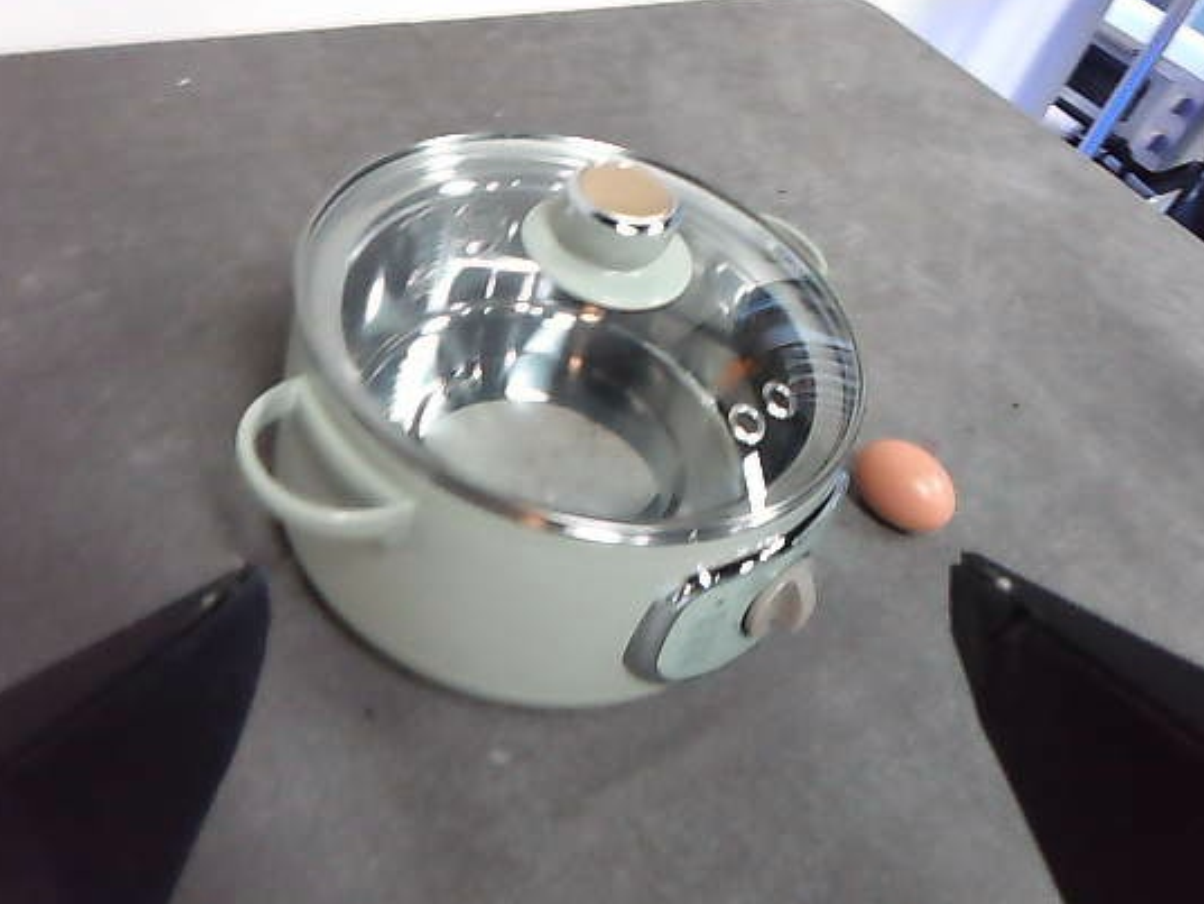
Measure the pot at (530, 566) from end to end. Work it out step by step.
Actual size: about 21.7 cm
Edge pixels: (291, 336), (829, 516)
Size in the image = sqrt((829 - 291)^2 + (516 - 336)^2) = 567 px
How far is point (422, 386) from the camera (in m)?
0.48
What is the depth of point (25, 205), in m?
0.58
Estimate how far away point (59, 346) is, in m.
0.52
